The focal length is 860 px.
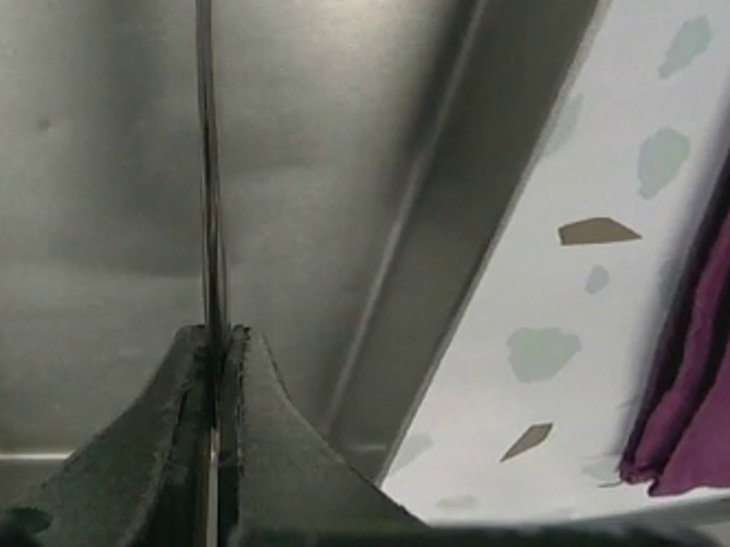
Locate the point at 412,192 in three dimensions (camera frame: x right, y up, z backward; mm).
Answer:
(8, 15, -157)

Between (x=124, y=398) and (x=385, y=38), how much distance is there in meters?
0.10

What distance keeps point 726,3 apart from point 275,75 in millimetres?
74

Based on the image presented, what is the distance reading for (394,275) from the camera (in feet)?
0.56

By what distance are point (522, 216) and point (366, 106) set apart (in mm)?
44

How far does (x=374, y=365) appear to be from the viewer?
0.19 metres

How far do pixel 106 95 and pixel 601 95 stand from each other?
0.08 m

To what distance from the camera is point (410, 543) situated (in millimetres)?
35

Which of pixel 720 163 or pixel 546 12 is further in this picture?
pixel 720 163

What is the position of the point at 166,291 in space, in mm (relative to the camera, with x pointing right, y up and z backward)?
(-38, -3, -163)

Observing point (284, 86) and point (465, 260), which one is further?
point (465, 260)

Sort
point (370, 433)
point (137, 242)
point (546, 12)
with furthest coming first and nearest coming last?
1. point (370, 433)
2. point (137, 242)
3. point (546, 12)

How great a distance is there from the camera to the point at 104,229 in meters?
0.15

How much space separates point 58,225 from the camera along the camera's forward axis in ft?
0.48

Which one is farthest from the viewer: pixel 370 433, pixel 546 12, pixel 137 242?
pixel 370 433

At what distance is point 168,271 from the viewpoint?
6.28 inches

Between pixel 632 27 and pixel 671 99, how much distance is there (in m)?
0.02

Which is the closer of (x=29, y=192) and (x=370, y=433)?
(x=29, y=192)

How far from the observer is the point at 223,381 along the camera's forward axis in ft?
0.38

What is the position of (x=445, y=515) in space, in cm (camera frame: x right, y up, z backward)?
(2.2, -6.8, -25.5)

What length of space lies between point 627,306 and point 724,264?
2.4 cm

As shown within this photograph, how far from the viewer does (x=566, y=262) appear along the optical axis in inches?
7.14

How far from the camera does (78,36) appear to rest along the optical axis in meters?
0.12
